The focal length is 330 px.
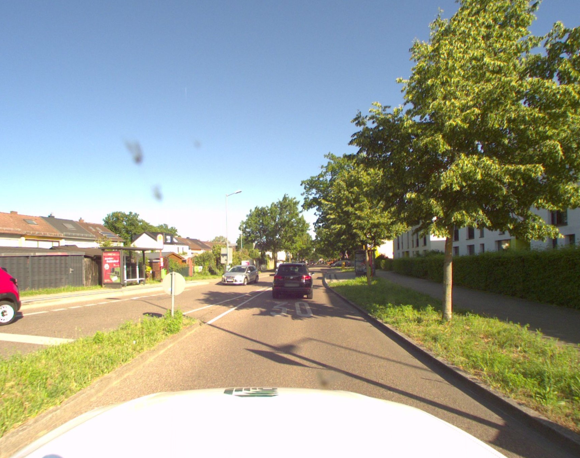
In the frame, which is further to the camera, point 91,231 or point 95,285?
point 91,231

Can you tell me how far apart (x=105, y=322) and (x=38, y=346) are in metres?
2.55

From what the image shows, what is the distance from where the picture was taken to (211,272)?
1360 inches

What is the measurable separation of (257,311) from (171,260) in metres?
19.4

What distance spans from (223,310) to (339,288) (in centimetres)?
955

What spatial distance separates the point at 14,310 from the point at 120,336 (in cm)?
451

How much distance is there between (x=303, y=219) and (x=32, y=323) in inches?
2006

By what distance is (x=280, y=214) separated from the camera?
62.8 meters

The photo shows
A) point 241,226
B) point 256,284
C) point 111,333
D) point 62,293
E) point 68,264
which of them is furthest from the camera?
point 241,226

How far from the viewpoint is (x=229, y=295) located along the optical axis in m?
15.6

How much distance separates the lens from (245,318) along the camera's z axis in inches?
349

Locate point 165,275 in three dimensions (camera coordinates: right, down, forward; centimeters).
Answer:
(-1044, 377, 2607)

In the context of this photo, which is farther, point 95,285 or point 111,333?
point 95,285

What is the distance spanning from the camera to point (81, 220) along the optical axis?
47.3 meters

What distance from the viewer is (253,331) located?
24.1 feet

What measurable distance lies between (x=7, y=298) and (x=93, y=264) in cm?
1159

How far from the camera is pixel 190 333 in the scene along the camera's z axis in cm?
648

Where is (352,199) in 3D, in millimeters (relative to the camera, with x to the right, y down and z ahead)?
(3236, -1522, 18434)

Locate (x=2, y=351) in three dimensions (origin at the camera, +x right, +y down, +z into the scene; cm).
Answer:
(-496, 207, 489)

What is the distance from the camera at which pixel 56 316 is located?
841 cm

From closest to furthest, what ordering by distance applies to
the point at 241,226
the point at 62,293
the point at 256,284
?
the point at 62,293 → the point at 256,284 → the point at 241,226

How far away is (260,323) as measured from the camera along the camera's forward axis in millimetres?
8419

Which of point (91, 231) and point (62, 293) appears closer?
point (62, 293)
